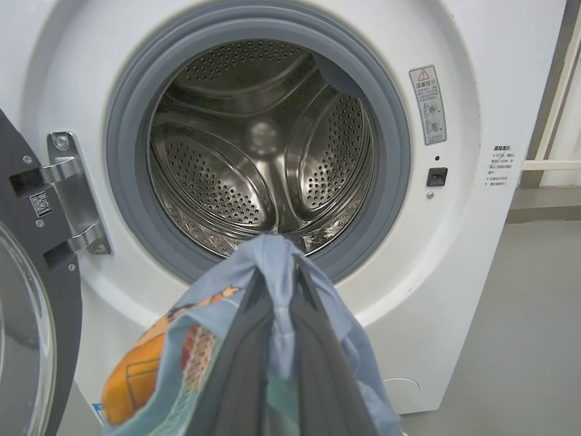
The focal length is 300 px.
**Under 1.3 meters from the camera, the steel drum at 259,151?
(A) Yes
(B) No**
A

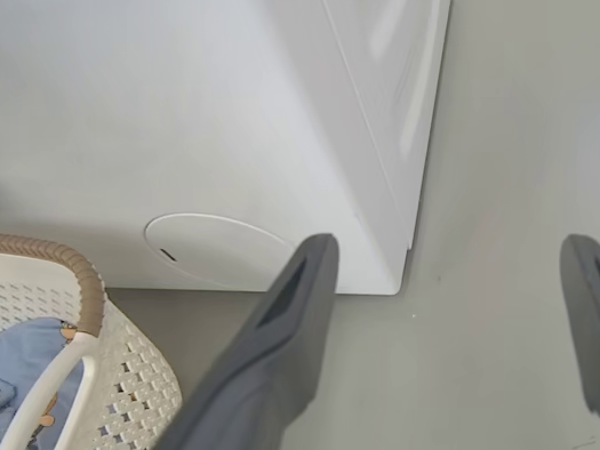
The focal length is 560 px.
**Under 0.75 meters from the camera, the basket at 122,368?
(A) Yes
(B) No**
A

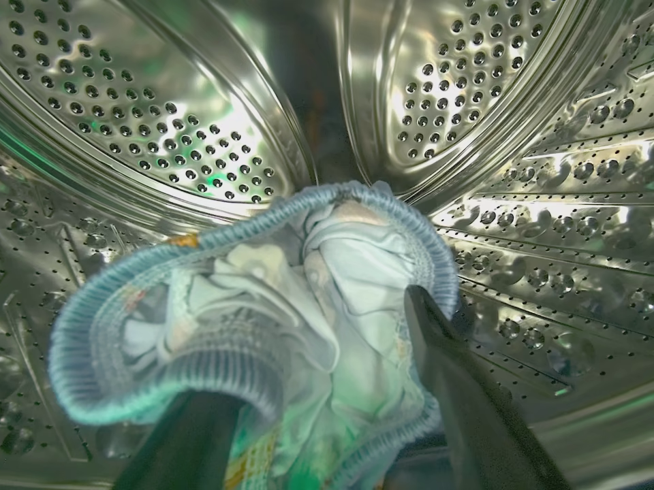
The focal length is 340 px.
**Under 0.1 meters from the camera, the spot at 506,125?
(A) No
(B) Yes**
A

